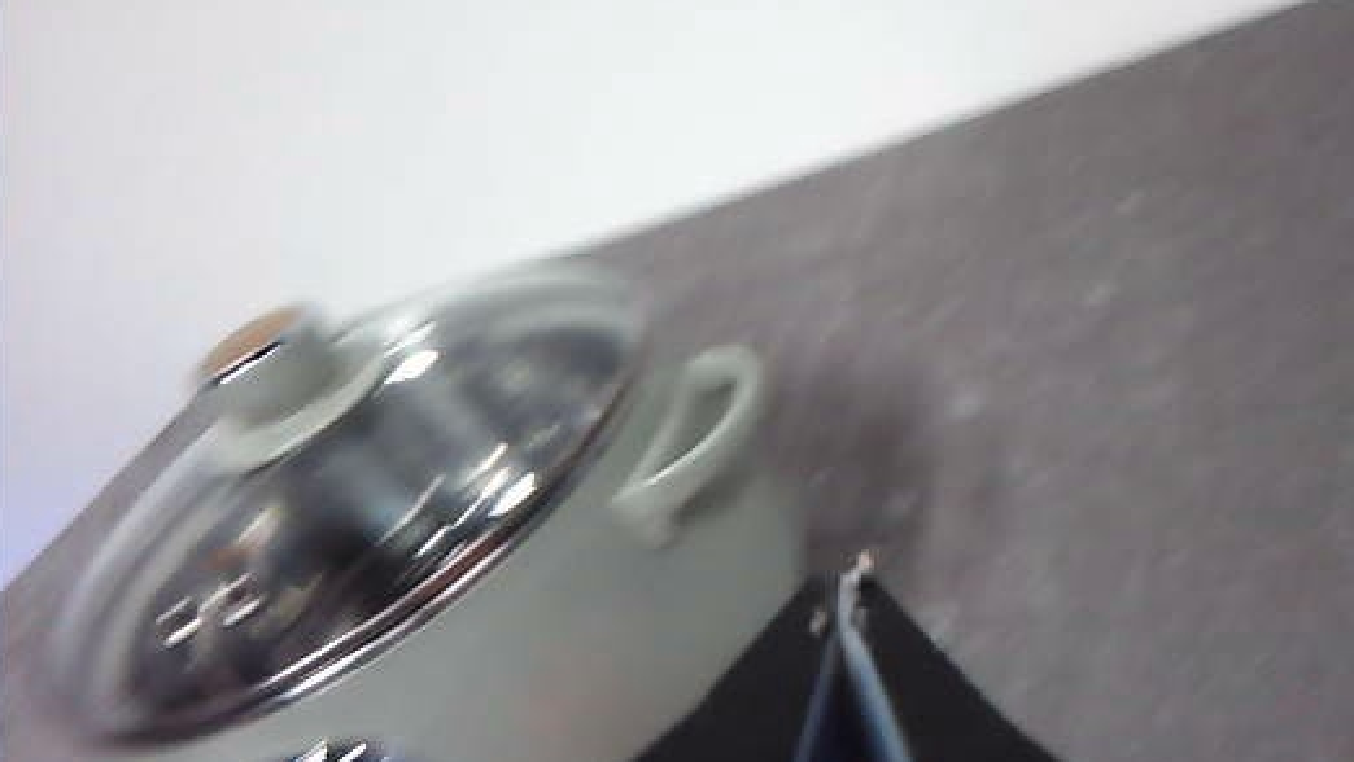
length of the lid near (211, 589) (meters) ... 0.245
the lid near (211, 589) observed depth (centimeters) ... 46.7
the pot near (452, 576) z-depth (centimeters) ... 32.4
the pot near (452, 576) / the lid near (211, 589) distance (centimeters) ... 20.4
